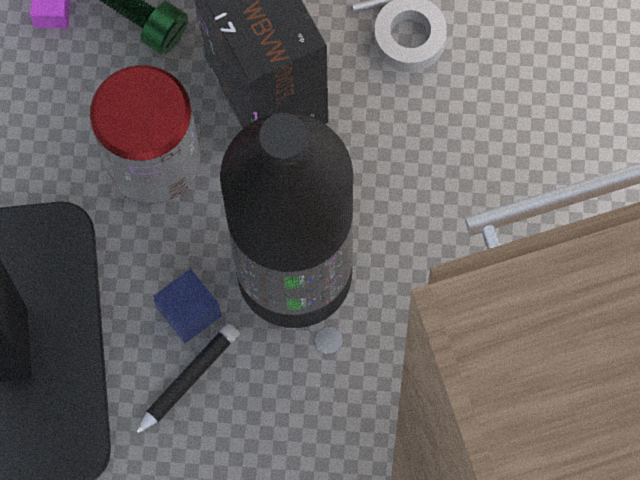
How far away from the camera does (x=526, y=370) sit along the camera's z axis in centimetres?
108.3

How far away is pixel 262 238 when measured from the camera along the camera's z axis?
1413 millimetres

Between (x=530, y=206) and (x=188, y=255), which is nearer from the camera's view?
(x=530, y=206)

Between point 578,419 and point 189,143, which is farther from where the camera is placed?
point 189,143

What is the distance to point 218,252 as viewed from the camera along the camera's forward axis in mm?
1645

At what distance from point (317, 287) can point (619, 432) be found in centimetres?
48.7

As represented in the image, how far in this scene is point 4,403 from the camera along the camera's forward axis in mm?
1602

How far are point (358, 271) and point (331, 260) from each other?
15.1 cm

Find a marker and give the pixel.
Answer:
[189,376]

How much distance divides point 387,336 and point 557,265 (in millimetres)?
533

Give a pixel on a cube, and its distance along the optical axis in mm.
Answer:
(187, 306), 1596 mm

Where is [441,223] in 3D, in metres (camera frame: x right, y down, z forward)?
(0.093, -0.013, 1.649)

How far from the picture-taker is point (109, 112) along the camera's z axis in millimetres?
1561

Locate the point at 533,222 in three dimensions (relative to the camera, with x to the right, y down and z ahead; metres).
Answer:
(0.164, -0.013, 1.649)

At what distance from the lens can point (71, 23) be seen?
170.1 centimetres

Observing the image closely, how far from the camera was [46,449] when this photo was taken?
1.592 meters

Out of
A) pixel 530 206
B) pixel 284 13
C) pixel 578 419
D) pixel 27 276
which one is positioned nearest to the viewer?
pixel 578 419

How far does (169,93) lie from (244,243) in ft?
0.547

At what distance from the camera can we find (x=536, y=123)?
1.672 meters
